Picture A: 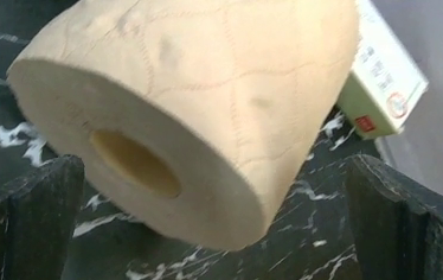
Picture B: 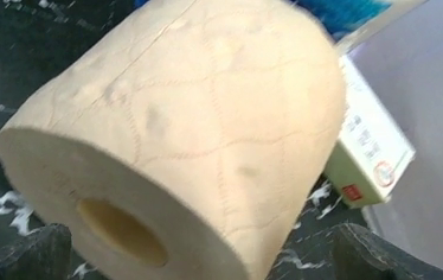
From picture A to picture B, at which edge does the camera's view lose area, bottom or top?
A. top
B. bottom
B
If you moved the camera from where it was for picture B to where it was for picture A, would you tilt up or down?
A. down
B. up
A
